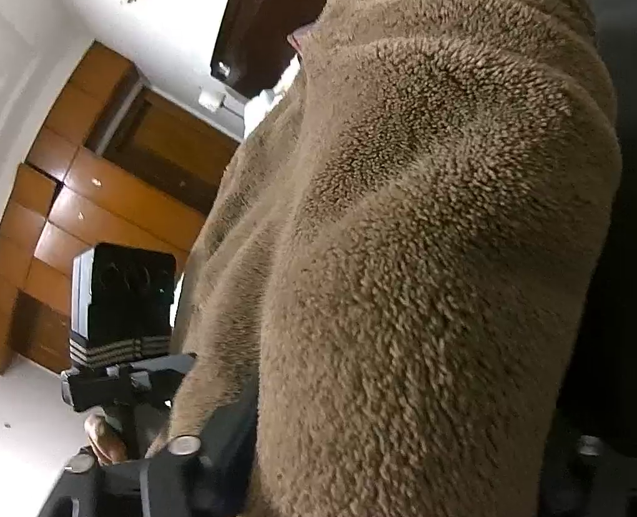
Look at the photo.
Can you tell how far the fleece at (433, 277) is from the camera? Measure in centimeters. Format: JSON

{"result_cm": 6}

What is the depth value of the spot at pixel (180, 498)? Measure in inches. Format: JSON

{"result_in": 2}

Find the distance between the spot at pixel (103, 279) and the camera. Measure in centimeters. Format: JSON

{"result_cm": 21}

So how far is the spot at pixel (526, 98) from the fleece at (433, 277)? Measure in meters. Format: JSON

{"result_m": 0.04}

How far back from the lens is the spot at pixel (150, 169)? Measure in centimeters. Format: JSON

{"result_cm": 403}

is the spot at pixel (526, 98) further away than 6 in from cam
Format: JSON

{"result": false}

